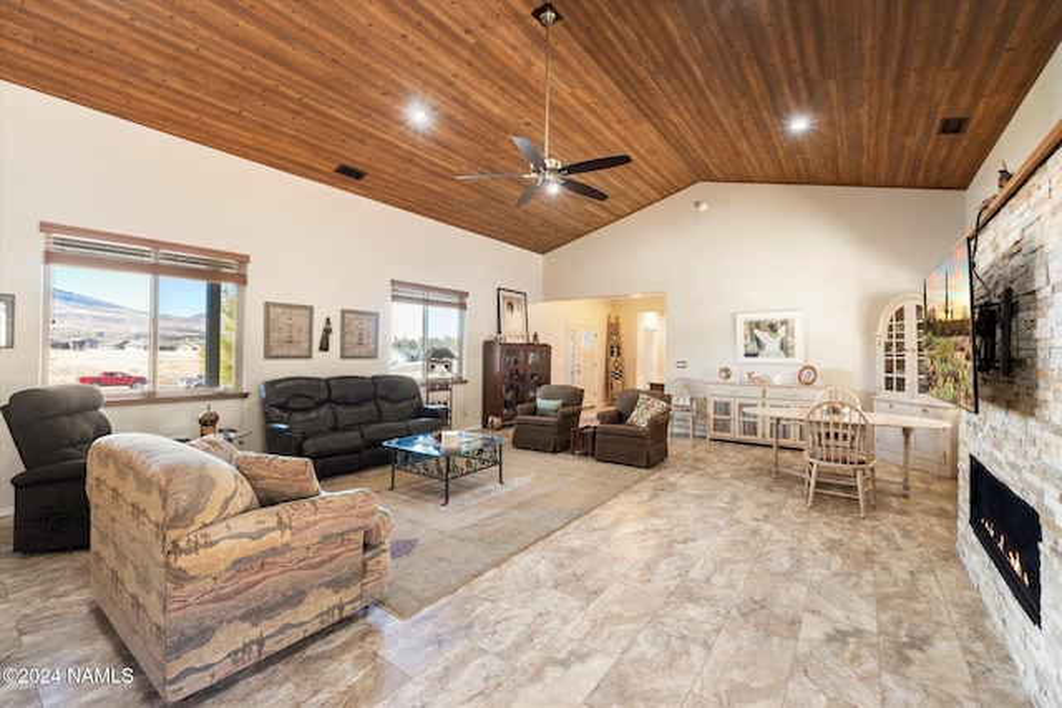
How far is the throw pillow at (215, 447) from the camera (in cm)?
244.5
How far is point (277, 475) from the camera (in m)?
2.154
